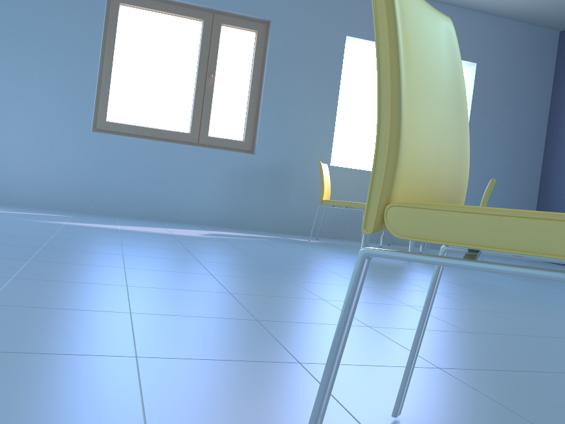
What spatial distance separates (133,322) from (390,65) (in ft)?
3.38

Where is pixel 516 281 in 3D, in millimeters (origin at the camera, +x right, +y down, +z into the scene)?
(1484, 443, 3655)

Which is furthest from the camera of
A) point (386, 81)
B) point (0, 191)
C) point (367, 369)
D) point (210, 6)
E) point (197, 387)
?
point (210, 6)

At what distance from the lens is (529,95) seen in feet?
20.3

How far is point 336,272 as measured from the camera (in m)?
2.97

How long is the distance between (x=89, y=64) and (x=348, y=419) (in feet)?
15.1

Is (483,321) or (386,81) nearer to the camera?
(386,81)

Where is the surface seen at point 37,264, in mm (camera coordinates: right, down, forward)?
(-906, 194, 2113)

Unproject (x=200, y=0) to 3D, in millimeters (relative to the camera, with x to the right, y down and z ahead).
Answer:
(-741, -1901, 5150)

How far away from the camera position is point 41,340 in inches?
47.3

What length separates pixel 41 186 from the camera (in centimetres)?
486

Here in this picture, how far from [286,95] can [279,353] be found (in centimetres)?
435

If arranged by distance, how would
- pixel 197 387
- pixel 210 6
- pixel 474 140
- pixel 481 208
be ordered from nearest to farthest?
1. pixel 481 208
2. pixel 197 387
3. pixel 210 6
4. pixel 474 140

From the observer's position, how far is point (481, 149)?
6.08 metres

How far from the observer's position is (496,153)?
20.1 ft

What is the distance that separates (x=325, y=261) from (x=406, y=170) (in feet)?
9.17

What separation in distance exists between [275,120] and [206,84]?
0.72m

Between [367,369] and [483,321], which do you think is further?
[483,321]

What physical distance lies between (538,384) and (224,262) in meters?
1.74

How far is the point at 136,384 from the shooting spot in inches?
39.8

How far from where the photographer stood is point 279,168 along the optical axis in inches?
215

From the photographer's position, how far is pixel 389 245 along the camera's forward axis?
5.68 metres

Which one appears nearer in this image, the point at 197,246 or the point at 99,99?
the point at 197,246
